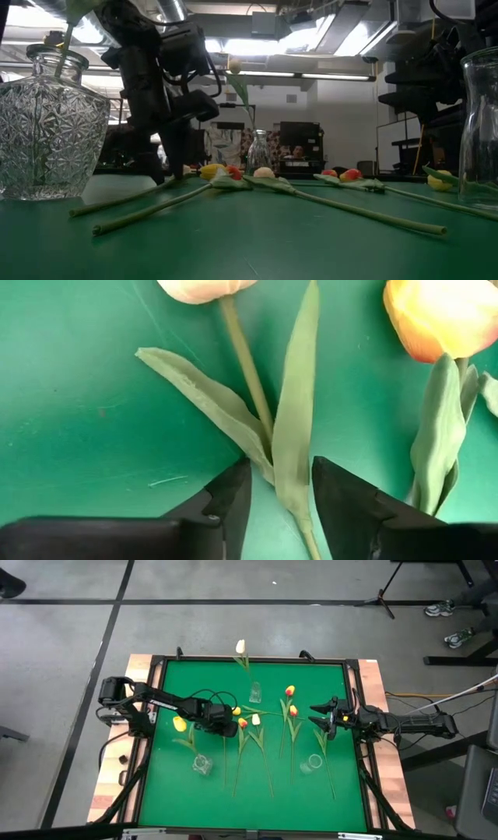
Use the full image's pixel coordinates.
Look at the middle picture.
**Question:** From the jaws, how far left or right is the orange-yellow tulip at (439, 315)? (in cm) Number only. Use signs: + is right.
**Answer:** 5.9

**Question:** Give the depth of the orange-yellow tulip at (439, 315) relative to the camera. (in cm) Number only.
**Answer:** 9.2

